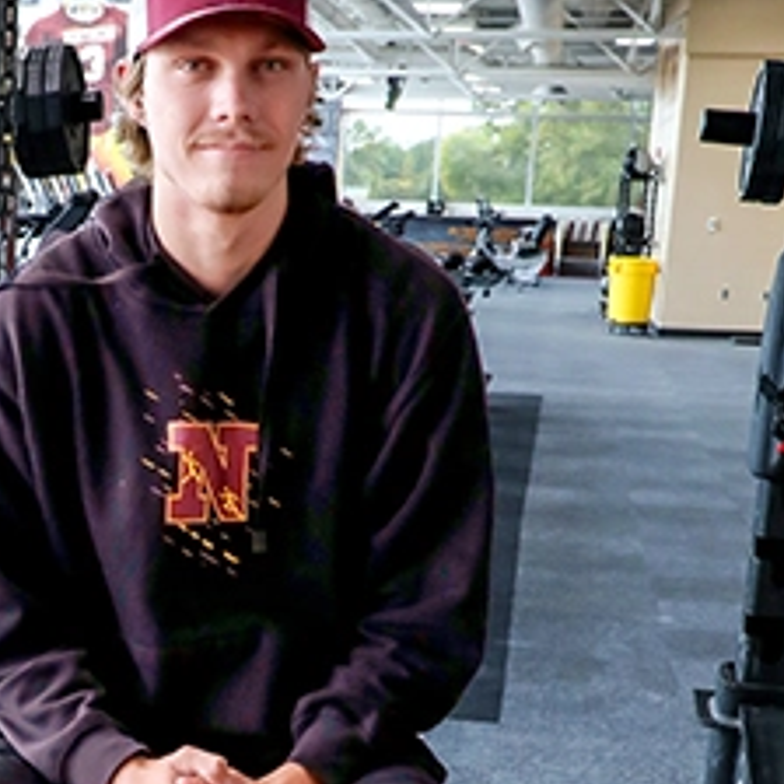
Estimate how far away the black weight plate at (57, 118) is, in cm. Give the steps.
Endpoints: (57, 42), (57, 177)
Real size ≈ 19.0 cm
Size in the image = 177 − 42 = 135 px
Focal length ≈ 1710 px
Depth = focal length × real size ÷ size in the image = 1710 × 19.0 ÷ 135 = 240.7 cm
